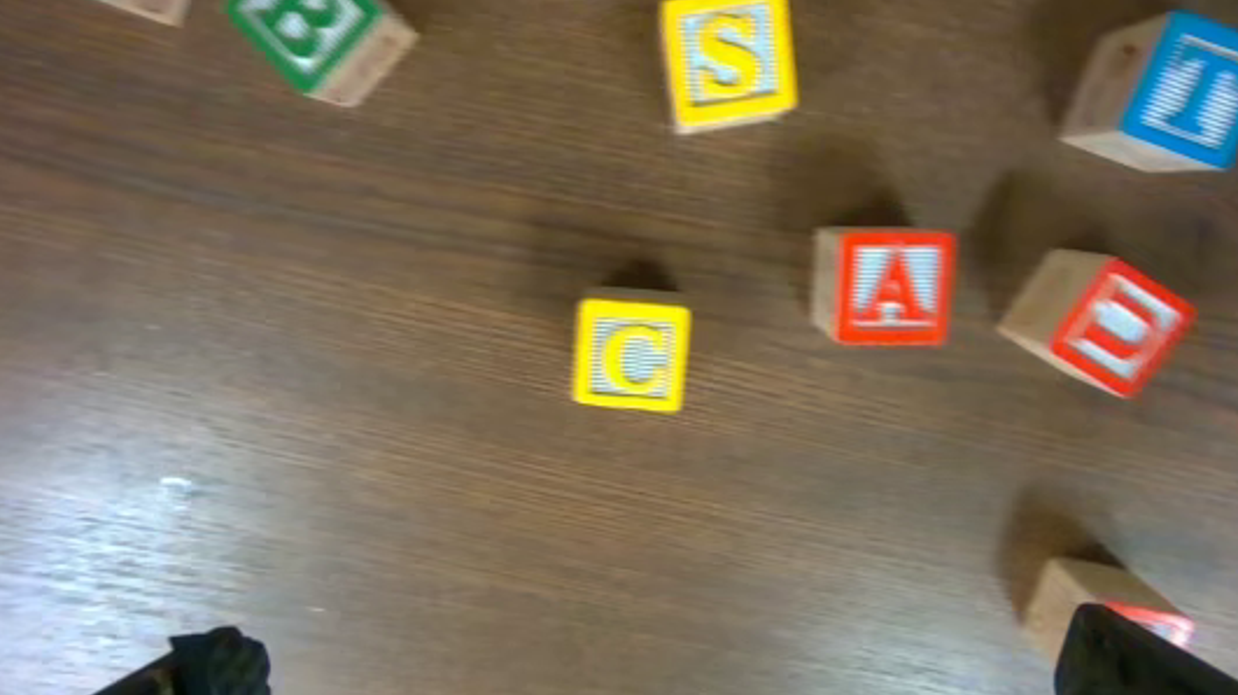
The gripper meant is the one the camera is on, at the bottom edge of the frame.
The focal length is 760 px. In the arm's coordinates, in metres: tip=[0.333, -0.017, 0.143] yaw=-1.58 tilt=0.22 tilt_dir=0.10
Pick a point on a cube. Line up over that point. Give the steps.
Cube: pixel (1180, 73)
Going straight down, the gripper lands at: (648, 417)
Error right in the image ≈ 0.132 m
Error up in the image ≈ 0.092 m
Image right, in the arm's axes = (cos(yaw), sin(yaw)) = (cos(-1.58), sin(-1.58)) = (-0.009, -1.000)
Image up, in the arm's axes = (-sin(yaw), cos(yaw)) = (1.000, -0.009)
Move = error right * image right + error up * image up = 0.132 * (-0.009, -1.000) + 0.092 * (1.000, -0.009) = (0.091, -0.133) m
New position = tip + move = (0.333, -0.017) + (0.091, -0.133) = (0.424, -0.150) m
Length of the move = sqrt(0.091^2 + (-0.133)^2) = 0.161 m
Lined up before moving (within 0.02 m)? 0.161 >= 0.02, so no
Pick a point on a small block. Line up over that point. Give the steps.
Small block: pixel (630, 323)
Going straight down, the gripper lands at: (648, 417)
Error right in the image ≈ -0.004 m
Error up in the image ≈ 0.027 m
Image right, in the arm's axes = (cos(yaw), sin(yaw)) = (cos(-1.58), sin(-1.58)) = (-0.009, -1.000)
Image up, in the arm's axes = (-sin(yaw), cos(yaw)) = (1.000, -0.009)
Move = error right * image right + error up * image up = -0.004 * (-0.009, -1.000) + 0.027 * (1.000, -0.009) = (0.027, 0.004) m
New position = tip + move = (0.333, -0.017) + (0.027, 0.004) = (0.360, -0.013) m
Length of the move = sqrt(0.027^2 + 0.004^2) = 0.027 m
Lined up before moving (within 0.02 m)? 0.027 >= 0.02, so no
